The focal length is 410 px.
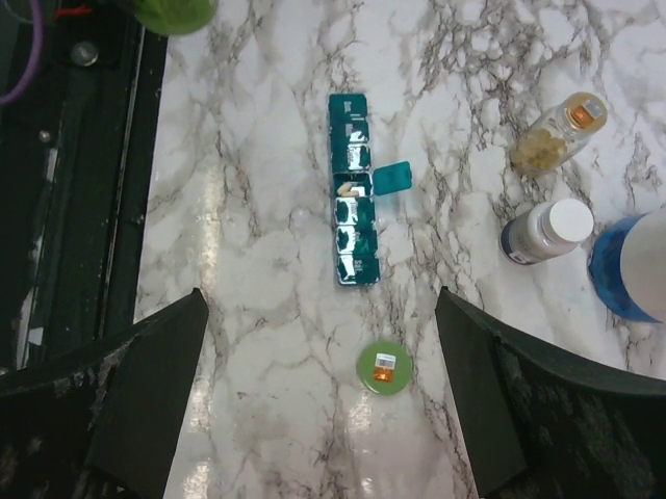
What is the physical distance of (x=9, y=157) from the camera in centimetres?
41.5

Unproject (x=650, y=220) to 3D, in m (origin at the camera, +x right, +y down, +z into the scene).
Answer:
(0.287, -0.028, 0.368)

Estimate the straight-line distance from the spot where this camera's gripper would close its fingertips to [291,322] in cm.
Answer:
25.7

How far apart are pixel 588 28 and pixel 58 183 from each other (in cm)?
62.5

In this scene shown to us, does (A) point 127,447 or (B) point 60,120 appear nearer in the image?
(A) point 127,447

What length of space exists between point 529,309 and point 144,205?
0.408 m

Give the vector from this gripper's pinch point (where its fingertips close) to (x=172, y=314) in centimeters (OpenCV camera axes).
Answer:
(-4.3, -0.1, -2.7)

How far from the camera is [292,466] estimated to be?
37.2 centimetres

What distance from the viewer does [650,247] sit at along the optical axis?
0.350m

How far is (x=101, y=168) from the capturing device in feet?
1.387

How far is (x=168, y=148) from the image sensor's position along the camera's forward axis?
429mm

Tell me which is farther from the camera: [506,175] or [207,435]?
[506,175]

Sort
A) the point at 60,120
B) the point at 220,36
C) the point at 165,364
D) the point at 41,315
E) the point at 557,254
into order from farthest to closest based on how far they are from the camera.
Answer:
the point at 220,36 → the point at 60,120 → the point at 41,315 → the point at 557,254 → the point at 165,364

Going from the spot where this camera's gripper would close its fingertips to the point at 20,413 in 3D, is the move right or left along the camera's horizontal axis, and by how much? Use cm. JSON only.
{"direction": "left", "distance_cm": 4.2}

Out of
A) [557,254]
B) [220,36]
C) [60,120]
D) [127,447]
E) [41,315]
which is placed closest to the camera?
[127,447]

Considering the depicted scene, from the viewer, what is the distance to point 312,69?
456mm

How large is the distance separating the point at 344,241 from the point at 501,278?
167 mm

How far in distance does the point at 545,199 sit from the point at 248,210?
0.317 m

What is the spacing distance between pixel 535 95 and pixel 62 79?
52.4cm

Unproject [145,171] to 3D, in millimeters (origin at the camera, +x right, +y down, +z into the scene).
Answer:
(-200, -85, 426)

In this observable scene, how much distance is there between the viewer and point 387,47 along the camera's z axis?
1.531ft

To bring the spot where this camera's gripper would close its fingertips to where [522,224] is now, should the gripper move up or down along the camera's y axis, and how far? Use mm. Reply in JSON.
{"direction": "up", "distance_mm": 45}

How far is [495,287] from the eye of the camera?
0.416 meters

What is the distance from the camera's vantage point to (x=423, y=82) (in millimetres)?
460

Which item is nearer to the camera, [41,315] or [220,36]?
[41,315]

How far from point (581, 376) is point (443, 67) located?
463mm

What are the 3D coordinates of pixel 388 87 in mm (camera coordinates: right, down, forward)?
(59, -184, 456)
